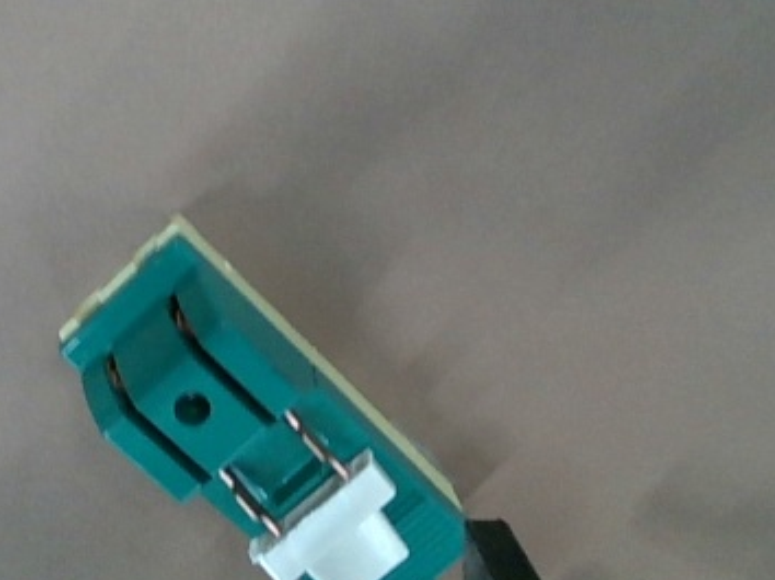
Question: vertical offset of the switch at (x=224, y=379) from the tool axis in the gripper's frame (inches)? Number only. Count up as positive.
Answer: 0.8

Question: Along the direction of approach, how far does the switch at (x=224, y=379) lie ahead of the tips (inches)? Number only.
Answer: 1.4

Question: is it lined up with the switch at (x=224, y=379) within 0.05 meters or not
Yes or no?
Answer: yes

